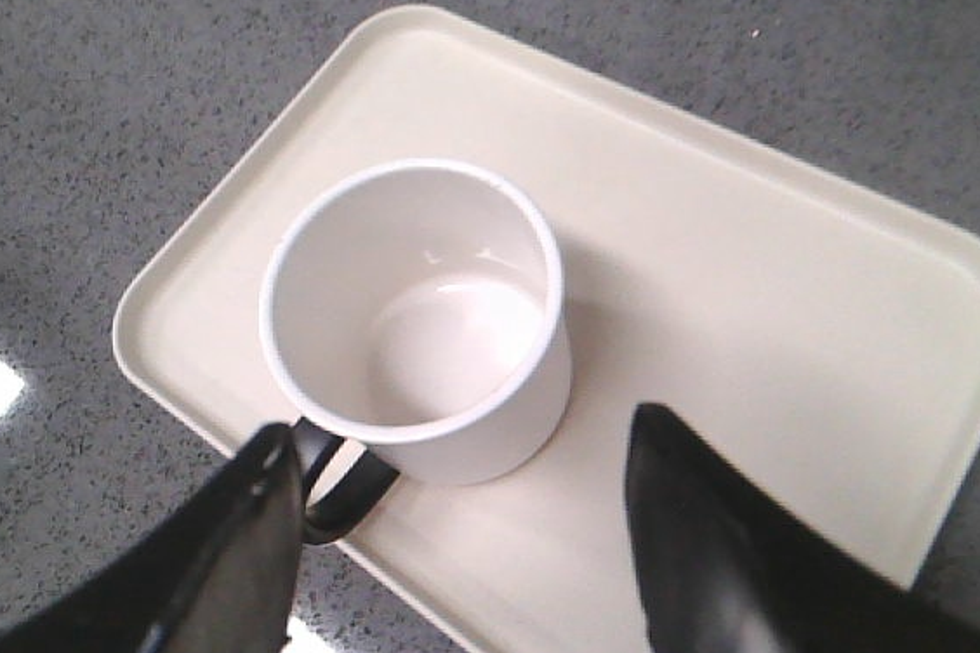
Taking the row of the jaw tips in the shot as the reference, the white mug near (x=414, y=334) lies above it.
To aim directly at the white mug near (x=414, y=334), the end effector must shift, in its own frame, down.
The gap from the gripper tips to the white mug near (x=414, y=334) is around 232 mm.
